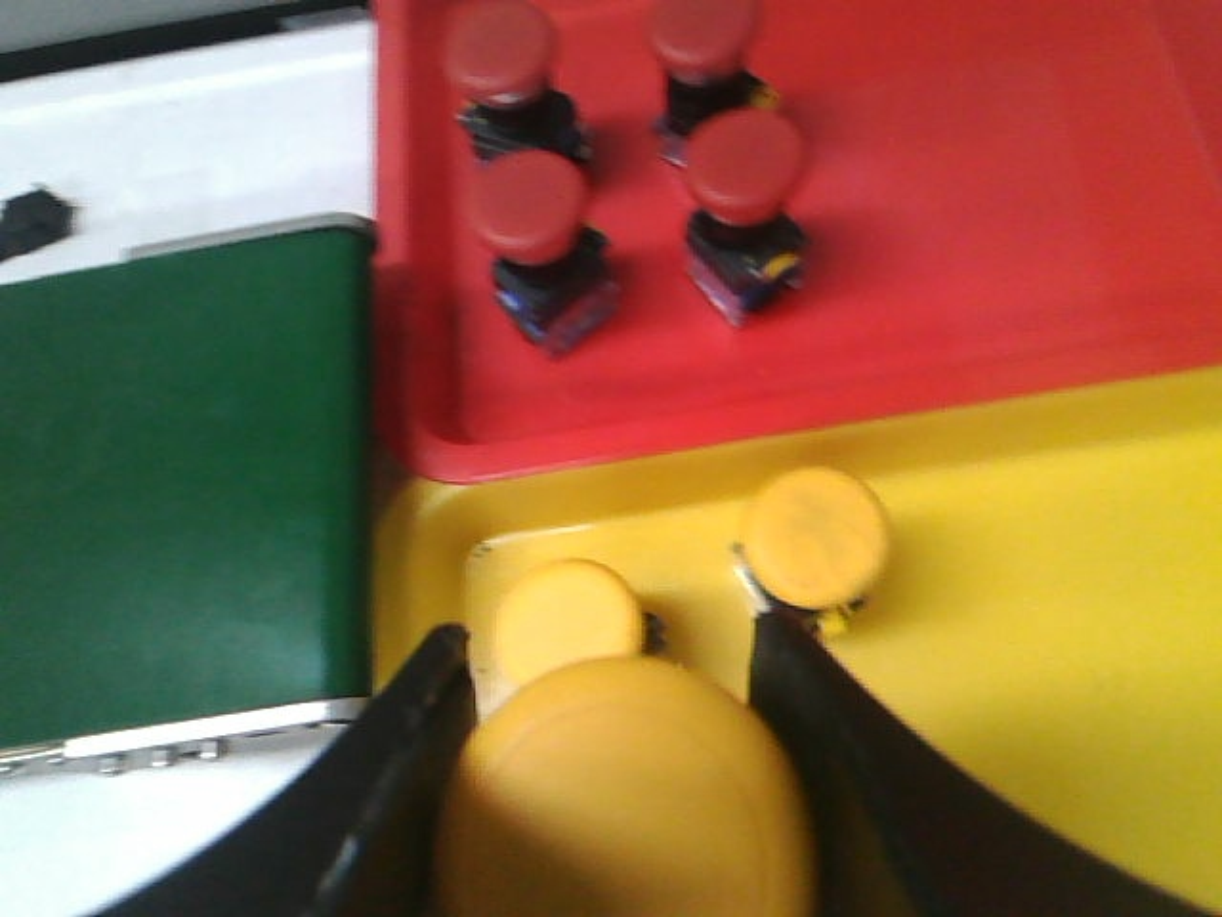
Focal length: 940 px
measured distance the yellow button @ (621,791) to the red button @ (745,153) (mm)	234
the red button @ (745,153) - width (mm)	34
